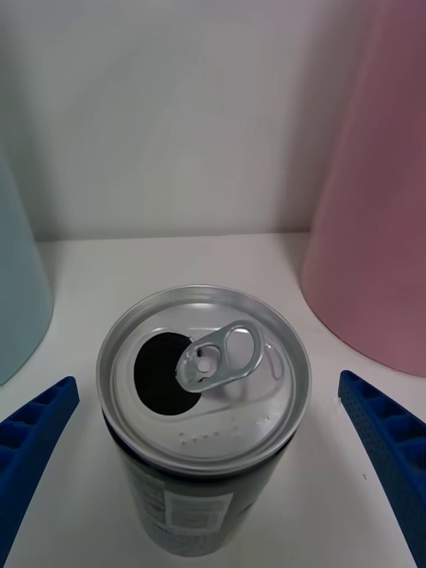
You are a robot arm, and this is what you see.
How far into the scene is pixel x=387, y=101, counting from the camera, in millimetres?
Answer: The camera is 147 millimetres from pixel x=387, y=101.
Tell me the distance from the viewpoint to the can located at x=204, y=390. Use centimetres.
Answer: I'd estimate 8.2 centimetres.
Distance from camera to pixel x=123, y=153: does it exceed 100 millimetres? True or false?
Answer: true
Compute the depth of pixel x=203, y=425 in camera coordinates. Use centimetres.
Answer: About 7.6 centimetres from the camera.
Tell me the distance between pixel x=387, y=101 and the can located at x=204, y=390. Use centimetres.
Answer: Looks like 14.4 centimetres.
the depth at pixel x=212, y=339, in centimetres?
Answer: 9.2 centimetres from the camera.
